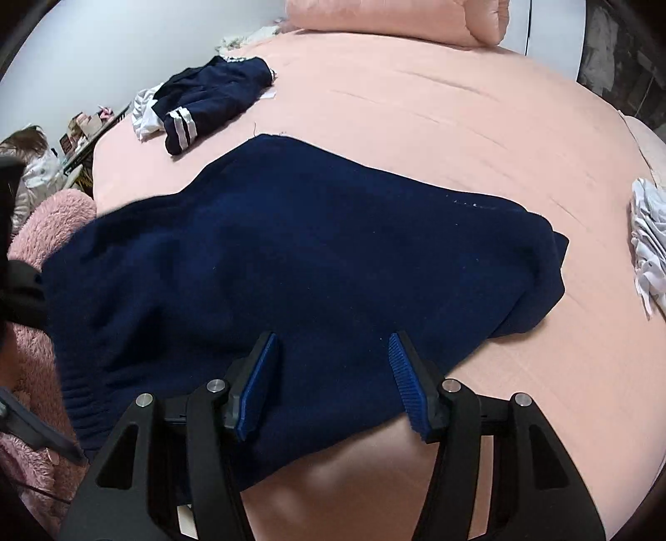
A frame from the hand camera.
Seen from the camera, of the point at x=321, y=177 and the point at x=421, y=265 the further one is the point at x=321, y=177.
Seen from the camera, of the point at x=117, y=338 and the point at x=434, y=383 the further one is the point at x=117, y=338.
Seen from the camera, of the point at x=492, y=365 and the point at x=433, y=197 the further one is the point at x=433, y=197.
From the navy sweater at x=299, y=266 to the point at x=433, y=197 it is 96mm.
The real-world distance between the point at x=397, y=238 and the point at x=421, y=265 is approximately 21mm.
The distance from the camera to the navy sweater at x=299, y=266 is 137mm.
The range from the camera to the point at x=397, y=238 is 144mm.
